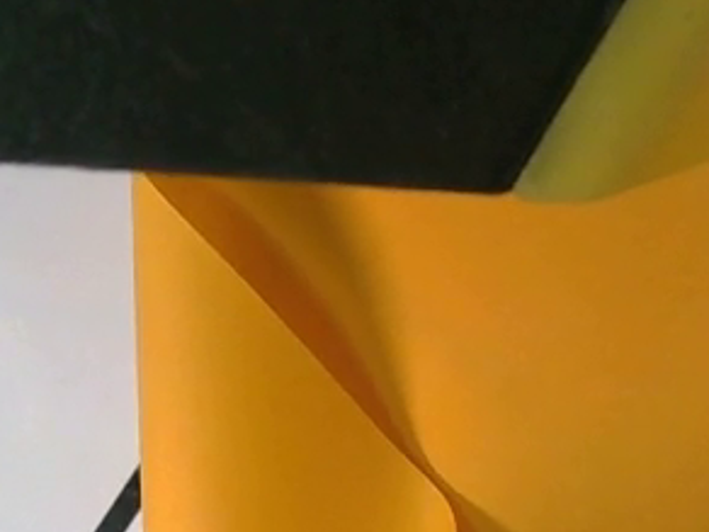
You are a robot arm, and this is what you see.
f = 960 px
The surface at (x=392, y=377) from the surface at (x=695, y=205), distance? 3.6 cm
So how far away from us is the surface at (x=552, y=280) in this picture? 9.7 cm
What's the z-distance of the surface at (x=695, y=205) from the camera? 9.0 cm
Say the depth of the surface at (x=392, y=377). 10.4 cm
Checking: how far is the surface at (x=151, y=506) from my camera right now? 11.7 cm
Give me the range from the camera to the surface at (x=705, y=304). 8.9 cm
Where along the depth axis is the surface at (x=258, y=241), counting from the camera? 11.5 cm
